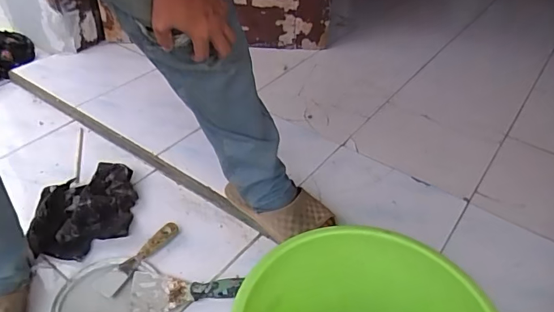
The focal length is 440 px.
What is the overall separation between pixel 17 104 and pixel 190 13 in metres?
0.979

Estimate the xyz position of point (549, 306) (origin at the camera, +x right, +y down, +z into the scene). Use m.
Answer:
(0.478, 0.263, 0.767)

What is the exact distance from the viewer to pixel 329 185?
3.067ft

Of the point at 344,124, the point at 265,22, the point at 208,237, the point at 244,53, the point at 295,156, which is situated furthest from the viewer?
the point at 265,22

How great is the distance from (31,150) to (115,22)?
578 mm

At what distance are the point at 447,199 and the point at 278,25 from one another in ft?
2.597

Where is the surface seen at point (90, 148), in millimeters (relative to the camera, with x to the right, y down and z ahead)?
(-445, -17, 1048)

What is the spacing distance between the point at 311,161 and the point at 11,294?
610 millimetres

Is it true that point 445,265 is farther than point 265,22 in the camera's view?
No

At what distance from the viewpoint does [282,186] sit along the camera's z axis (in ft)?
2.649

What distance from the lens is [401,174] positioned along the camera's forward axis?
38.25 inches

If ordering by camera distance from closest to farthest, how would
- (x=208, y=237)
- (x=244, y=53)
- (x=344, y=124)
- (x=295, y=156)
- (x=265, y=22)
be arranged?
(x=244, y=53) → (x=208, y=237) → (x=295, y=156) → (x=344, y=124) → (x=265, y=22)

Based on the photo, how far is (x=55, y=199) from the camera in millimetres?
858

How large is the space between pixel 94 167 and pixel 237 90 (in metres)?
0.471

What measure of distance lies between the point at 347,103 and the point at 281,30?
383 millimetres

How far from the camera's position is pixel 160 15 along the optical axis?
1.849 feet

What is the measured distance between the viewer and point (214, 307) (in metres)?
0.709

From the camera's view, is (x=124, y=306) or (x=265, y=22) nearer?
(x=124, y=306)

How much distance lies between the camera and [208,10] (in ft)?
1.907

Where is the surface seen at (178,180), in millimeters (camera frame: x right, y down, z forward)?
(-216, 54, 962)

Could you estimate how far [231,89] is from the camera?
2.328 ft

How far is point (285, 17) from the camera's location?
1.391 meters

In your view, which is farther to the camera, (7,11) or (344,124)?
(7,11)
